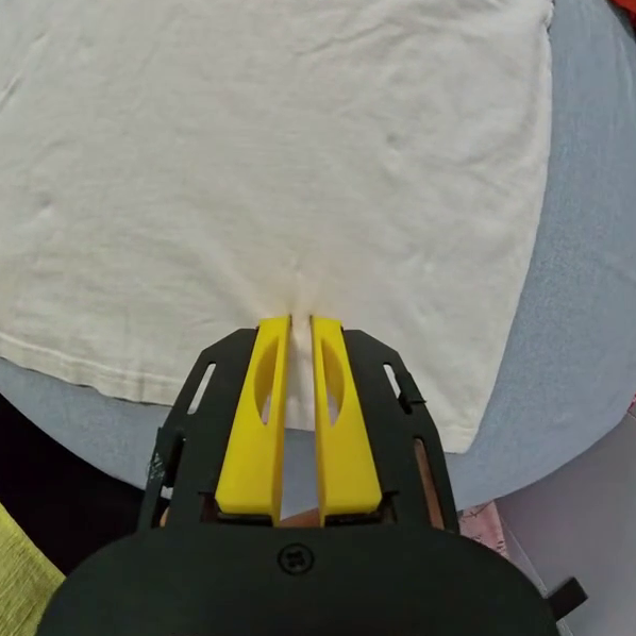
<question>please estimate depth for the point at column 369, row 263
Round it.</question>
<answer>8 inches, roughly.</answer>
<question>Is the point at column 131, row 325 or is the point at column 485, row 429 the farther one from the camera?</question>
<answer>The point at column 485, row 429 is more distant.</answer>
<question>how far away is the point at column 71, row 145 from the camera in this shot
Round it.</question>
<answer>The point at column 71, row 145 sits about 6 inches away.</answer>
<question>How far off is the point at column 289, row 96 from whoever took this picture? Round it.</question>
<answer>7 inches or so.</answer>
